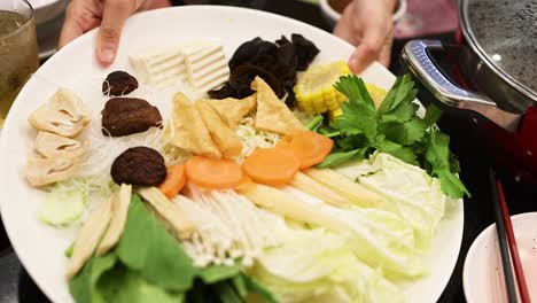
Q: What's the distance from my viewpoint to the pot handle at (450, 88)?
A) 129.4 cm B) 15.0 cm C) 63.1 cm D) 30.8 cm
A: C
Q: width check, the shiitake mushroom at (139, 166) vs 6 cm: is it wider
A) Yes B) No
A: B
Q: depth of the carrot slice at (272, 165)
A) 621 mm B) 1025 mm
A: A
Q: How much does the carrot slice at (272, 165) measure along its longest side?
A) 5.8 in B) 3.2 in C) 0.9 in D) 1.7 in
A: D
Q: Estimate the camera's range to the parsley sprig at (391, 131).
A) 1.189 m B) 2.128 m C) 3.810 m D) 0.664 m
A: D
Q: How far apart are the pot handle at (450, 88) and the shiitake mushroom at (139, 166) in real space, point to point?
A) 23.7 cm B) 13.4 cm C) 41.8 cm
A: A
